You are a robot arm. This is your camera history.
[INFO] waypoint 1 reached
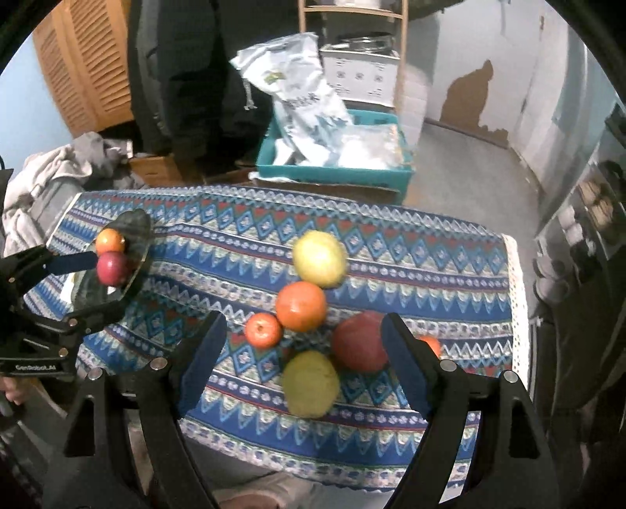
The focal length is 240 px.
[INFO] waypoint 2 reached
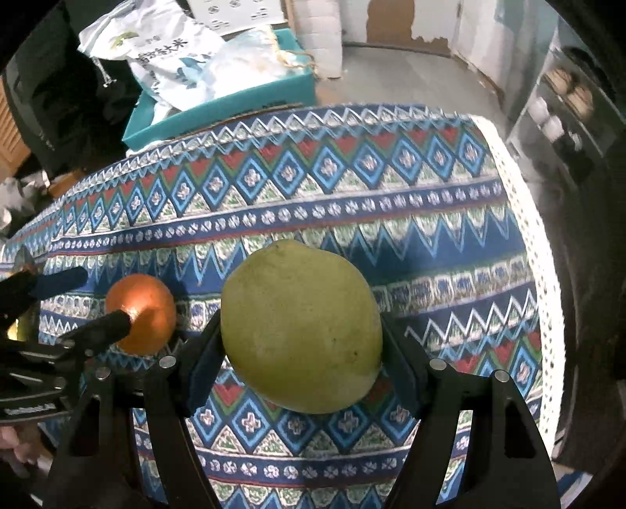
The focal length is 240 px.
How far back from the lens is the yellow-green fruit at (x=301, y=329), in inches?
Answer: 3.3in
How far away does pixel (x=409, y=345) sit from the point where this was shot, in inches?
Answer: 3.4in
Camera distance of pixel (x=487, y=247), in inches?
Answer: 6.1in
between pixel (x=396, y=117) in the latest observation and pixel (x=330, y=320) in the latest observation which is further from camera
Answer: pixel (x=396, y=117) in the latest observation
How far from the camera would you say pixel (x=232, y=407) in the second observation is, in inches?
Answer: 5.9in
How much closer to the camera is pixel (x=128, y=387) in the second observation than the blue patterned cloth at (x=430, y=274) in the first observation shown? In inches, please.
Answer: 10.6in
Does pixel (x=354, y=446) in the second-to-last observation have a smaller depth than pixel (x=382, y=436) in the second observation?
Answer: no
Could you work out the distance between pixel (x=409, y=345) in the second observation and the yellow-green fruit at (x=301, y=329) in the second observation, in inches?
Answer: 1.7in
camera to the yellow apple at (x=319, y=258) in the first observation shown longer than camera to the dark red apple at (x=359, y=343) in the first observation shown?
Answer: yes
